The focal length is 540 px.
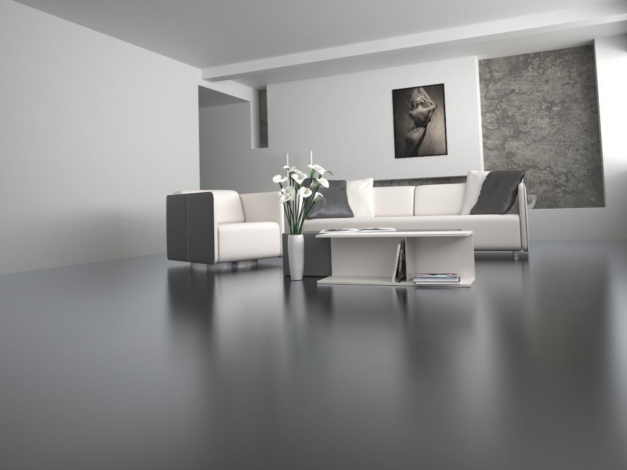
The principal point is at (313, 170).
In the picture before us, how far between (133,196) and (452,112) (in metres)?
4.32

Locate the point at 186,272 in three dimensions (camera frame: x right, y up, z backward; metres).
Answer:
(-1.04, -0.84, -4.41)

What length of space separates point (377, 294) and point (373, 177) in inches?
193

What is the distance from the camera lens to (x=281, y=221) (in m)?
4.96

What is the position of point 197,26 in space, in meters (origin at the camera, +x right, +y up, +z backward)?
(-1.26, 1.56, -5.84)

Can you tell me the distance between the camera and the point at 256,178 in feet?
28.5

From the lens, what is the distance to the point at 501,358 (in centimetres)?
170

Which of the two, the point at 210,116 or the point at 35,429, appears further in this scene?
the point at 210,116

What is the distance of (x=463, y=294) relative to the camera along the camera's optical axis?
2918mm

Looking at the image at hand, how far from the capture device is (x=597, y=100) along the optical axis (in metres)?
6.83

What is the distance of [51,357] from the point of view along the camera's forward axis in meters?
1.89

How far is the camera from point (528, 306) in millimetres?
2522

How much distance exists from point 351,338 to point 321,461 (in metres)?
0.99

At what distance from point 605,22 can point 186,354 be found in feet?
18.6

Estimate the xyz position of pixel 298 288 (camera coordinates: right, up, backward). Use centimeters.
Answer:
(-9, -73, -333)

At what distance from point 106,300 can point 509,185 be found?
3.60m

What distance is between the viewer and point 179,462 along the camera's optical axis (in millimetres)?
1065

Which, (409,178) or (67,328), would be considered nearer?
(67,328)

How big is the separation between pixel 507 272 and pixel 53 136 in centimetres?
434

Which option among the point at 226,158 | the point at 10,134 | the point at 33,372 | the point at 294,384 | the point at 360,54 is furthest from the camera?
the point at 226,158

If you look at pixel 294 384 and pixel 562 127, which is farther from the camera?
pixel 562 127

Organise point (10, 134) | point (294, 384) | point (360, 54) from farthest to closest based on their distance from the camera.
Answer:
point (360, 54)
point (10, 134)
point (294, 384)

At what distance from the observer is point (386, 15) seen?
5.70m
